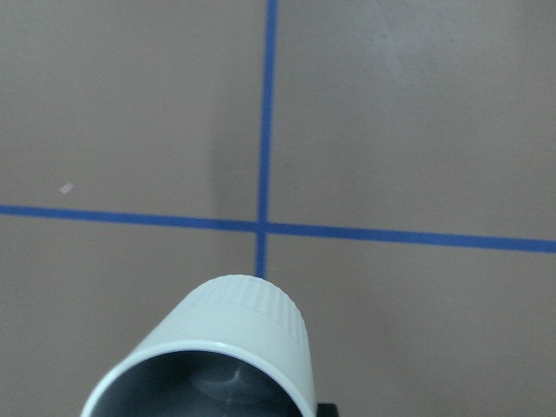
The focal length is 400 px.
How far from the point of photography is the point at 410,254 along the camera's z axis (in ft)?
1.125

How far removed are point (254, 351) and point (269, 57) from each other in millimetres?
299

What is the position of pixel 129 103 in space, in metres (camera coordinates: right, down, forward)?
(-0.145, -0.100, 0.389)

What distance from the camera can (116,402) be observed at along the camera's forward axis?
0.448 ft

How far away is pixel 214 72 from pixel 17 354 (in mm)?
354

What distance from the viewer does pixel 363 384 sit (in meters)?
0.352

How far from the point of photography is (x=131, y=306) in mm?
393

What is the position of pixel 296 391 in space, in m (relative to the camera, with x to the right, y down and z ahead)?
(0.005, 0.055, 0.121)

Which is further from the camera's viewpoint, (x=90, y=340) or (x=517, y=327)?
(x=90, y=340)

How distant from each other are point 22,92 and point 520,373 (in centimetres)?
53.5

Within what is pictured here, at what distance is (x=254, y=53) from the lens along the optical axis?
1.198 ft

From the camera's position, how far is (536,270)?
32.5 cm

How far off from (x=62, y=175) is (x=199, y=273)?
6.83 inches

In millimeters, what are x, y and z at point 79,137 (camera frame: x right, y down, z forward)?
(-199, -69, 400)

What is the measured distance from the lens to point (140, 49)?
386 mm

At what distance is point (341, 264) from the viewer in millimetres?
354

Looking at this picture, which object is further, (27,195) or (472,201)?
(27,195)

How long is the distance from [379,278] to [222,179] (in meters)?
0.166

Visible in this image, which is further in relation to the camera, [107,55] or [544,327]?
[107,55]

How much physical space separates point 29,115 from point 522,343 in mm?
507

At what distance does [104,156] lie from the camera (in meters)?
0.395
